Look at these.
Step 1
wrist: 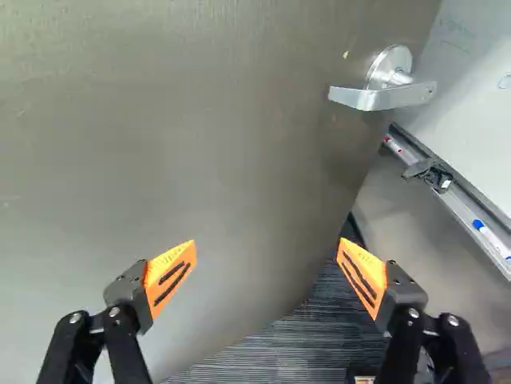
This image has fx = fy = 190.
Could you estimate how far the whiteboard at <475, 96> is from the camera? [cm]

53.6

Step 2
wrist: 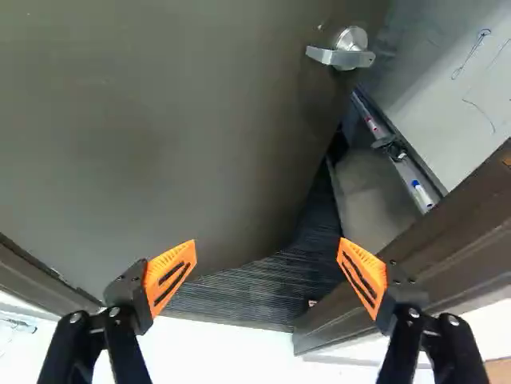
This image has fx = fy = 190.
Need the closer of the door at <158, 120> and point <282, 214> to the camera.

door at <158, 120>

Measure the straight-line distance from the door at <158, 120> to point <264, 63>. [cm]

23.9

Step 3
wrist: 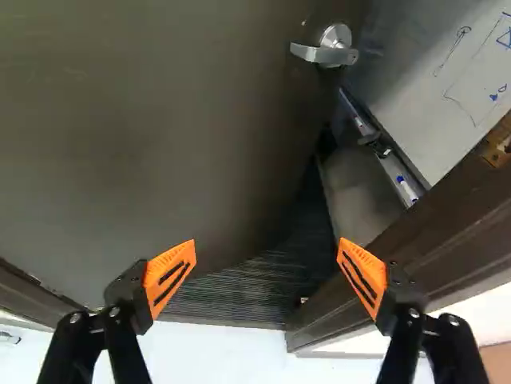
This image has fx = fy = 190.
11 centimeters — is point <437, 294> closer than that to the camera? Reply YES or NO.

NO

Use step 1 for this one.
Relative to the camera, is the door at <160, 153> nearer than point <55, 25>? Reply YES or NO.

NO

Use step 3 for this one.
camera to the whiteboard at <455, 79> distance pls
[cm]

56.7

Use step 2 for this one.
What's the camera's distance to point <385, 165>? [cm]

110.4

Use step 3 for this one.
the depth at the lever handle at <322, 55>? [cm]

37.4

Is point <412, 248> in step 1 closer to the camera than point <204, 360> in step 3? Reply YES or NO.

NO

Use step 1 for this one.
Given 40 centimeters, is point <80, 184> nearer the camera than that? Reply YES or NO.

YES

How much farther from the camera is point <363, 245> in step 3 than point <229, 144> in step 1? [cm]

81.6

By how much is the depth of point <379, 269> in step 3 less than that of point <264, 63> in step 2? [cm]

24.7

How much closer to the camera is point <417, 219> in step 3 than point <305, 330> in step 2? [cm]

43.6

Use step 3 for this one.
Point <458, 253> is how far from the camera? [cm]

23.1

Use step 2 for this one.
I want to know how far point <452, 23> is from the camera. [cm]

62.1

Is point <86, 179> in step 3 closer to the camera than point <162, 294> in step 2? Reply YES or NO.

NO

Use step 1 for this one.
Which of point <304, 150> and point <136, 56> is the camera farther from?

point <304, 150>

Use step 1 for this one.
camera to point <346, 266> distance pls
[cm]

16.4

